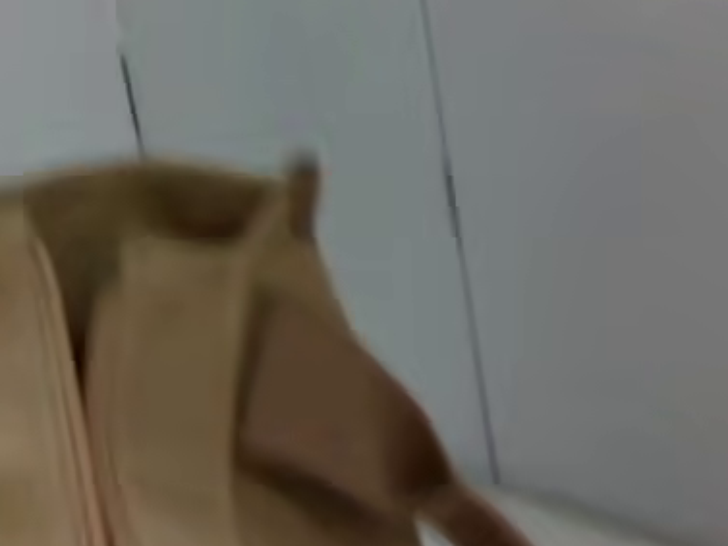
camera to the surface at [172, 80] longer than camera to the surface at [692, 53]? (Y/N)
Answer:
Y.
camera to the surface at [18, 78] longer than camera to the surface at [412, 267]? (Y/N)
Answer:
Y.
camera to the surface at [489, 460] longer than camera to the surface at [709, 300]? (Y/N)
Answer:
Y.
